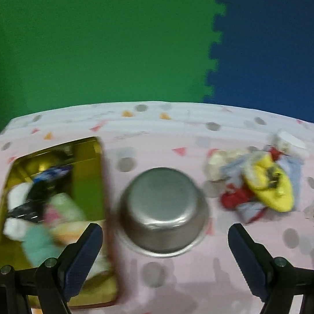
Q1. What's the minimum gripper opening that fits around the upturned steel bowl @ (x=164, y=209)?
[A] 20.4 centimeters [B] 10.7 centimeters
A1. [B]

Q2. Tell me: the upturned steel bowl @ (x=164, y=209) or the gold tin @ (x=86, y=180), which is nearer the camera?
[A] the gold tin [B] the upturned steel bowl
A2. [B]

